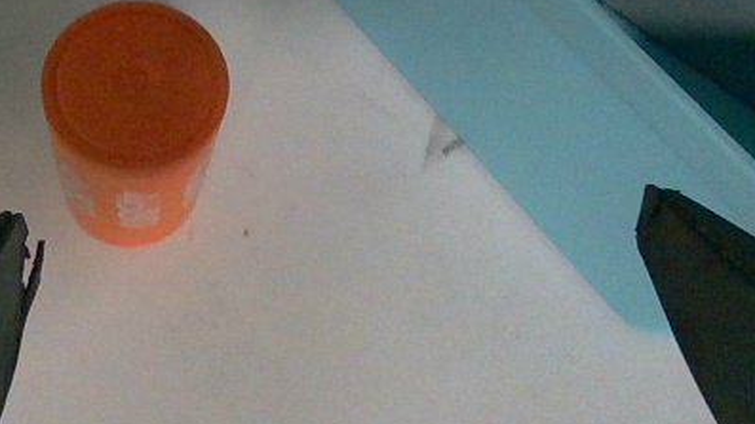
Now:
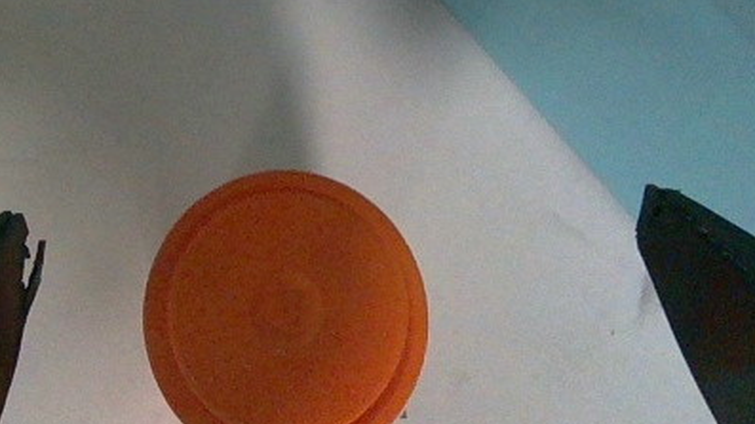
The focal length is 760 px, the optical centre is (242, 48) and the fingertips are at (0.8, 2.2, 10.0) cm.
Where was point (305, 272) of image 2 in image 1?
[150, 60]
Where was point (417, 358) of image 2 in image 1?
[219, 110]
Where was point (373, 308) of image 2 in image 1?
[192, 84]
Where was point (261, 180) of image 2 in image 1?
[125, 6]
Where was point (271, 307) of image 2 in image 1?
[125, 78]
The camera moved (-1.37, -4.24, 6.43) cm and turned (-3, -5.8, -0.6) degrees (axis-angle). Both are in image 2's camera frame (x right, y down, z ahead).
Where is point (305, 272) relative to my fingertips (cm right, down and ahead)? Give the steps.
Match in image 1: (150, 60)
Lens distortion: small
With the camera's turn undone = (150, 60) rotated by (3, 5.8, 0.6) degrees = (227, 20)
Disparity in y = 20 − 272 = -252 px
Pixels from centre = 20 − 48 = -28 px
Depth = (focal length × move down − pixels from centre × move ahead) / disparity = (760 × (-4.24) − (-28) × 6.43) / (-252) = (-3222.4 − (-180.04)) / (-252) = -3042.36 / (-252) = 12.1 cm
Right of the camera = (x − centre x) × depth / focal length = (305 − 242) × 12.1 / 760 = 1.0 cm
Down from the camera = (y − centre y) × depth / focal length = (272 − 48) × 12.1 / 760 = 3.6 cm
From the fingertips = (right, down, depth) − fingertips = (1.0, 3.6, 12.1) − (0.8, 2.2, 10.0) = (0.2, 1.4, 2.1) cm
Between the fingers? no
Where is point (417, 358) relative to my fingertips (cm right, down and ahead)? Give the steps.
Match in image 1: (219, 110)
Lens distortion: small
With the camera's turn undone = (219, 110) rotated by (3, 5.8, 0.6) degrees = (296, 70)
Disparity in y = 70 − 358 = -288 px
Pixels from centre = 70 − 48 = 22 px
Depth = (focal length × move down − pixels from centre × move ahead) / disparity = (760 × (-4.24) − 22 × 6.43) / (-288) = (-3222.4 − 141.46) / (-288) = -3363.86 / (-288) = 11.7 cm
Right of the camera = (x − centre x) × depth / focal length = (417 − 242) × 11.7 / 760 = 2.7 cm
Down from the camera = (y − centre y) × depth / focal length = (358 − 48) × 11.7 / 760 = 4.8 cm
From the fingertips = (right, down, depth) − fingertips = (2.7, 4.8, 11.7) − (0.8, 2.2, 10.0) = (1.9, 2.6, 1.7) cm
Between the fingers? no
